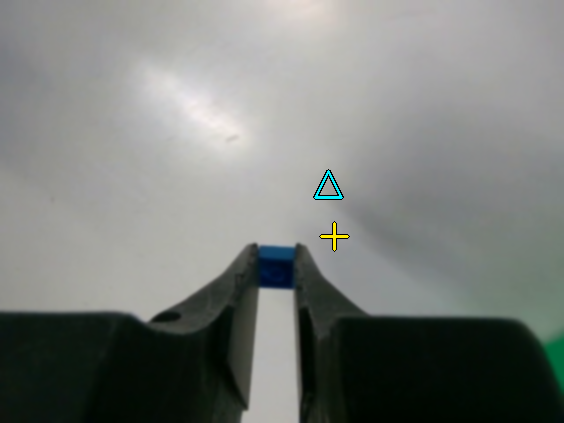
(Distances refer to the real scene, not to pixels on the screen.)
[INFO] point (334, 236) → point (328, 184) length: 0.035 m.
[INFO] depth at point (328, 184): 0.208 m.
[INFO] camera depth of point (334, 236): 0.220 m.
